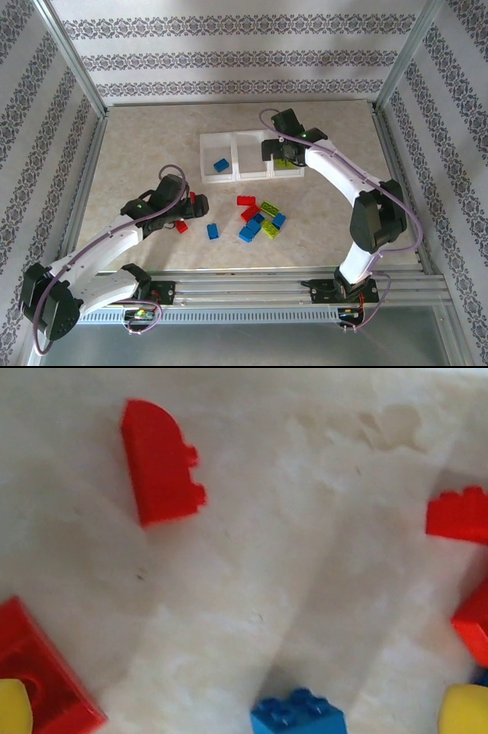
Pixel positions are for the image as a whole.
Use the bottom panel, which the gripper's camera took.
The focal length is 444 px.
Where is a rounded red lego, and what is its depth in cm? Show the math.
Location: (160, 477)
Opposite edges: (151, 403), (175, 519)
Apparent size = √((175 − 151)² + (519 − 403)²) = 118 px
Actual size ≈ 4.5 cm
Depth = focal length × actual size ÷ apparent size = 444 × 4.5 ÷ 118 = 16.9 cm
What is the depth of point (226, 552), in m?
0.206
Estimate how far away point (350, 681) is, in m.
0.221
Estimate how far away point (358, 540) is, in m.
0.228
